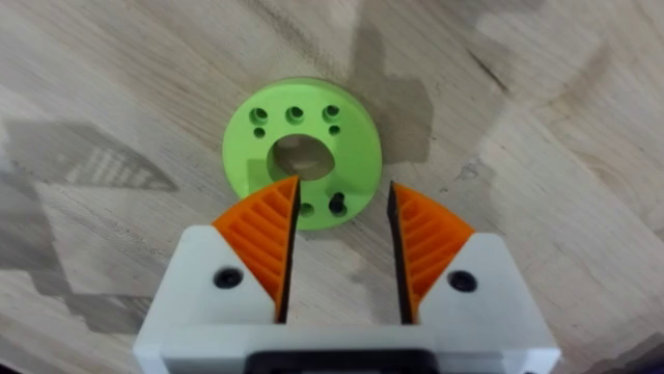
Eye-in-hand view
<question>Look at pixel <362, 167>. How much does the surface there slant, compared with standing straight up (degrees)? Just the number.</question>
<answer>88</answer>
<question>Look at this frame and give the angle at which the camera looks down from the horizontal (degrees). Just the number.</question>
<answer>61</answer>
